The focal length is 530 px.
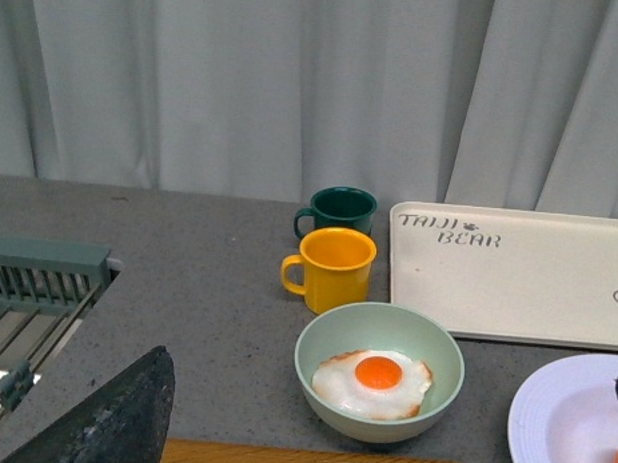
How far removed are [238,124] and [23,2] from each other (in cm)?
30.3

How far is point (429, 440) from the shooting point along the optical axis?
41.4 centimetres

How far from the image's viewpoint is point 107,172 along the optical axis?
800mm

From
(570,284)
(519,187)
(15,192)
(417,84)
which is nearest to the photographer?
(570,284)

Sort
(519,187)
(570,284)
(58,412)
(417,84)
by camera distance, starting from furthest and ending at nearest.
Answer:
(519,187) > (417,84) > (570,284) > (58,412)

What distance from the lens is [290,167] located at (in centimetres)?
74.5

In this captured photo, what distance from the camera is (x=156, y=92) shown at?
730mm

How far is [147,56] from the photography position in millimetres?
715

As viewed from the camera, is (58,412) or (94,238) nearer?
(58,412)

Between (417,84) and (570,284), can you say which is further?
(417,84)

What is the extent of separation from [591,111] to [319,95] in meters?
0.335

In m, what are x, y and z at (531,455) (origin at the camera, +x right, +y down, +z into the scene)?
(0.162, 0.162, 0.365)

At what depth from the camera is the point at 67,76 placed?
28.38 inches

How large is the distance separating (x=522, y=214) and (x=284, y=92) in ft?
1.189

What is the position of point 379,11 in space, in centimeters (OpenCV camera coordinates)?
(8.3, -25.5, 63.2)

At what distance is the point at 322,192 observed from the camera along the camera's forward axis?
2.098 ft

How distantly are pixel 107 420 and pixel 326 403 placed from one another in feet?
1.022

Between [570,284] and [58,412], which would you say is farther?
[570,284]

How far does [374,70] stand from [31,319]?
0.509 m

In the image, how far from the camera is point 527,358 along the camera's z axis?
502mm

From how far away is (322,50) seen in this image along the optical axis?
672 mm

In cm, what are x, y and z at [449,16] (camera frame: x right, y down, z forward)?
(16.0, -24.4, 61.4)

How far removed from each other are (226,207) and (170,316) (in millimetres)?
246
